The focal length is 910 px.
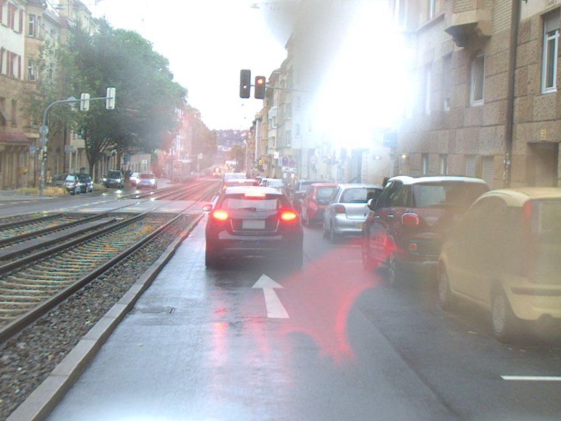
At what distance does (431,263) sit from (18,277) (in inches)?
257

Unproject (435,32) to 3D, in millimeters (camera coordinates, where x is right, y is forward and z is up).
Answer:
(5560, 32614, 6098)

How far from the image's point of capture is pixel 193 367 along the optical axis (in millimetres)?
7665

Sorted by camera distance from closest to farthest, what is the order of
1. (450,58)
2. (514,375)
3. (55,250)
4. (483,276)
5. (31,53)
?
(514,375) < (483,276) < (55,250) < (450,58) < (31,53)

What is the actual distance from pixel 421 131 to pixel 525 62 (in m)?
12.3

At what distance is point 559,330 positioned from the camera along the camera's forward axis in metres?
9.00

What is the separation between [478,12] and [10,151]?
148 feet

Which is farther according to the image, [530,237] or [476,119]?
[476,119]

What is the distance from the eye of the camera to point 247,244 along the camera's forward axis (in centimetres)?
1558

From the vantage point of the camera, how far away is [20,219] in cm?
3056

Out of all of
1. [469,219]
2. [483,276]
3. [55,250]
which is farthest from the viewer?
[55,250]

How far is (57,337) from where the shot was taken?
8.77 m

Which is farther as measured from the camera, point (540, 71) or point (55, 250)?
point (540, 71)

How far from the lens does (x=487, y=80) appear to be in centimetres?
2559

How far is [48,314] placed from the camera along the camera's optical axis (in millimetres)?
10345

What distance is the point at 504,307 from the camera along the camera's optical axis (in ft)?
30.7

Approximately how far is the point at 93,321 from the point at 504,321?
425cm

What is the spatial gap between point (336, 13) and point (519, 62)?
4442 centimetres

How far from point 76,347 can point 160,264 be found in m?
7.95

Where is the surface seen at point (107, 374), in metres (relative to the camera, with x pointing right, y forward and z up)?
(-1.40, 7.33, -1.26)

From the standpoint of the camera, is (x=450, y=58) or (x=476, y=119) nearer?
(x=476, y=119)

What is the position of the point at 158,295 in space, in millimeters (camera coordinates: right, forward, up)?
(-1678, 12534, -1115)

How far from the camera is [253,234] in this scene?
15631 millimetres
